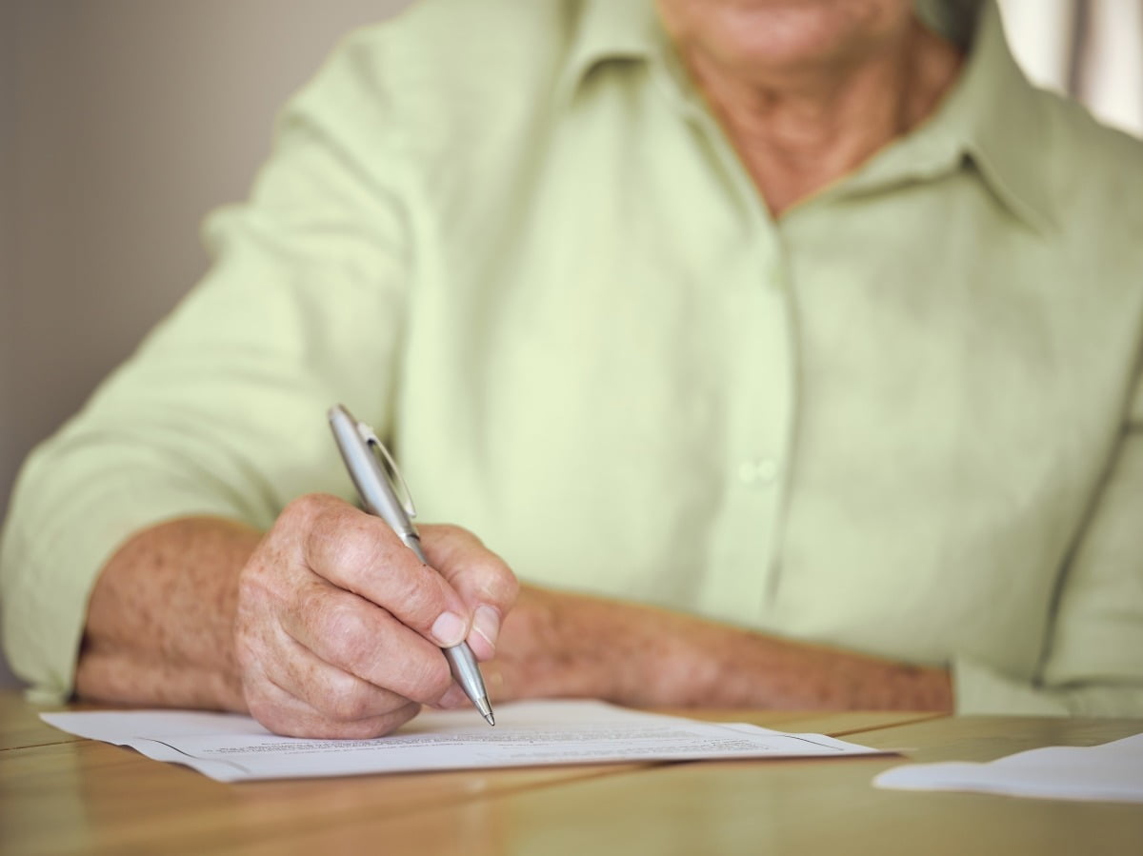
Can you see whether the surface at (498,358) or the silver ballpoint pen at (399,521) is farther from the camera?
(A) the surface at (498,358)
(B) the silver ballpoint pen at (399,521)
(A)
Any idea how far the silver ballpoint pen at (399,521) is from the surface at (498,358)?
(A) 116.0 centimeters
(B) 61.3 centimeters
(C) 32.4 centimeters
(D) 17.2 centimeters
(C)
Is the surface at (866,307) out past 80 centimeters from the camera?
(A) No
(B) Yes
(B)
